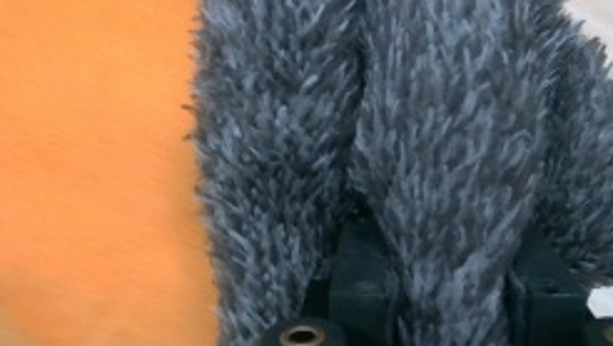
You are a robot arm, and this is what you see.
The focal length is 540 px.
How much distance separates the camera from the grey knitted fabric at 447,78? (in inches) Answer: ~3.1 in
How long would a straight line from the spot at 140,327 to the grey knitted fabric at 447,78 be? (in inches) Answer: ~2.7 in
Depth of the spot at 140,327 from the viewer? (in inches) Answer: ~4.0 in
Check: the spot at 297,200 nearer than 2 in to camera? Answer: nope
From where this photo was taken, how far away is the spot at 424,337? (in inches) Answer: ~2.9 in
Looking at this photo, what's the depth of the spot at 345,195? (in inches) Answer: ~3.5 in
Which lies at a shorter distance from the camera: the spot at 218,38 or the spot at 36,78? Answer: the spot at 218,38
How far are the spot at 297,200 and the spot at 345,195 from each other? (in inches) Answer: ~0.3 in
